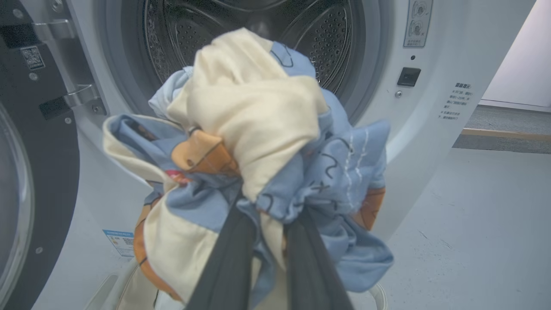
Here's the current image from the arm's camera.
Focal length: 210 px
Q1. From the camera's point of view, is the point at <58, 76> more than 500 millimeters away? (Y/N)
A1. N

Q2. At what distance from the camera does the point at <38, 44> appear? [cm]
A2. ~19 centimeters

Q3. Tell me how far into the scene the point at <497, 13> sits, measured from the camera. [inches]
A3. ~8 inches

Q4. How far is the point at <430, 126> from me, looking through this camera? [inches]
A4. ~10 inches

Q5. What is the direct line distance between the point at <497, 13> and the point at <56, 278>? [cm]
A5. ~88 centimeters

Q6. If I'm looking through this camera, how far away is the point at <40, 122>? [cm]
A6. ~21 centimeters

